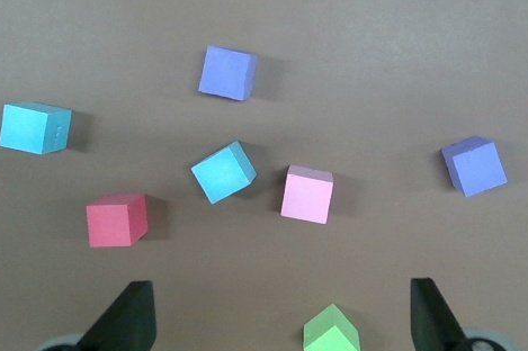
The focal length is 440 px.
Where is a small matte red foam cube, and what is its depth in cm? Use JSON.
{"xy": [118, 215], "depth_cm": 59.5}
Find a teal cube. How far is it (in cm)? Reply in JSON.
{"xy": [35, 127], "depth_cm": 58.9}
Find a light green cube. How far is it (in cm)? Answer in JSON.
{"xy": [330, 343], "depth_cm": 61.7}
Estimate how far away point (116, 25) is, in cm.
62.5
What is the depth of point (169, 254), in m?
0.666
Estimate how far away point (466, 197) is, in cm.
64.0
